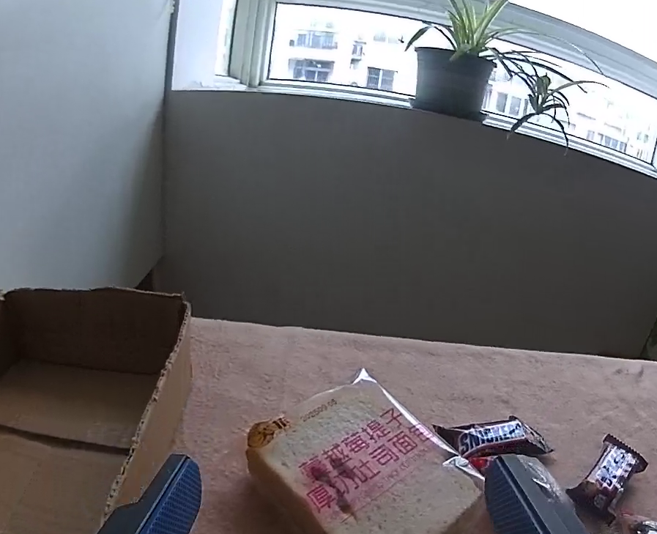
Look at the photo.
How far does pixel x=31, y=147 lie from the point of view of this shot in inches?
14.9 inches
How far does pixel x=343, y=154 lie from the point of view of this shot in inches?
30.0 inches
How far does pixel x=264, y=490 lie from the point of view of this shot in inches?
8.4 inches
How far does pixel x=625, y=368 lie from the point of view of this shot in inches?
15.2 inches
